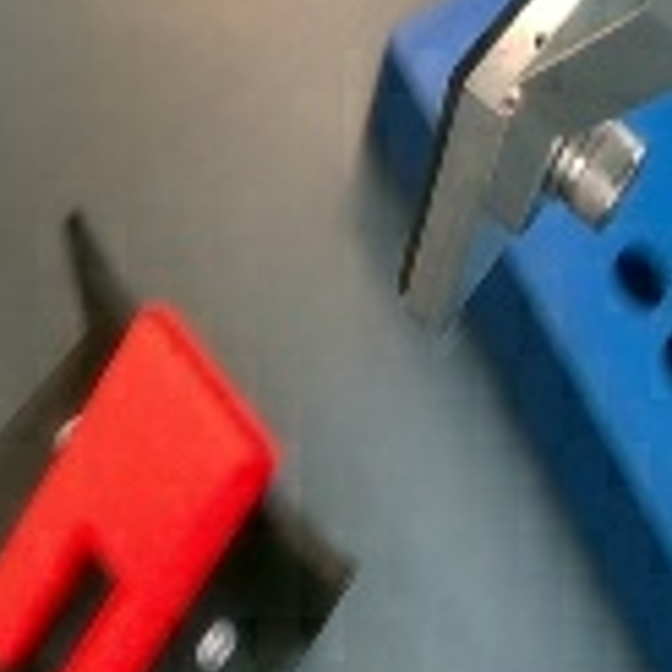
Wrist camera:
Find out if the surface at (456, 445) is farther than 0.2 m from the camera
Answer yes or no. yes
